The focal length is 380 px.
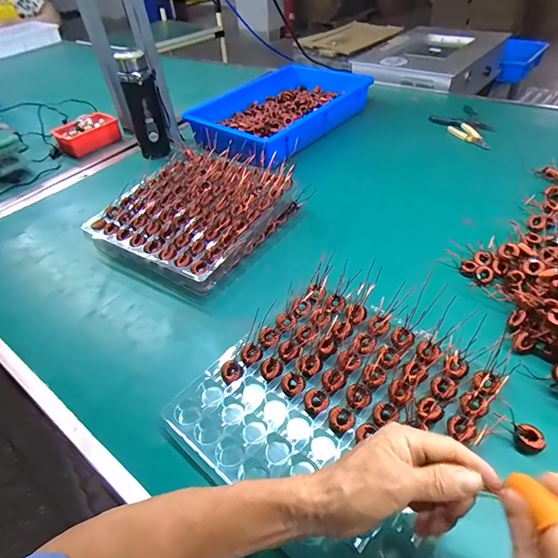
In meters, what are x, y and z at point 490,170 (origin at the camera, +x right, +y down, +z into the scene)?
(0.424, -0.218, 0.764)

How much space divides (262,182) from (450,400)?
17.61 inches

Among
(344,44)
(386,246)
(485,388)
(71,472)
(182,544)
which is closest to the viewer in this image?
(182,544)

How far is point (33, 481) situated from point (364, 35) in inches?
72.54

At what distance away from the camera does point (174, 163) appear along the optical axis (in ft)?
2.407

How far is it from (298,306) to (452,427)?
229 mm

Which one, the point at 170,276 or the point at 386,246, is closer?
the point at 170,276

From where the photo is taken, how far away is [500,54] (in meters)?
1.353

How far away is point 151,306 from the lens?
55.8 centimetres

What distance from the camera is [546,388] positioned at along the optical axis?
0.435 meters

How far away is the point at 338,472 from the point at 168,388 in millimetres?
230

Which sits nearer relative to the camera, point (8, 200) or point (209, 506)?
point (209, 506)

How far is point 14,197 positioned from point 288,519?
82.6cm

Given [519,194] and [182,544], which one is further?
[519,194]

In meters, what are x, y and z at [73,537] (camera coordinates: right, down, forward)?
(-0.161, 0.203, 0.300)

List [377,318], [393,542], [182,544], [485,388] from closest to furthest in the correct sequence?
[182,544], [393,542], [485,388], [377,318]

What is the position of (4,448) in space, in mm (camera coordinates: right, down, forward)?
(-768, 475, 1067)

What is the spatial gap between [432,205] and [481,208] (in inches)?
3.21

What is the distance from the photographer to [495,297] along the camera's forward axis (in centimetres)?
51.8

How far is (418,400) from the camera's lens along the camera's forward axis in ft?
1.374

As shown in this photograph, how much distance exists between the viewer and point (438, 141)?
867 mm

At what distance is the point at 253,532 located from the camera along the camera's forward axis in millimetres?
294

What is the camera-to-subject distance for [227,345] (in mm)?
479
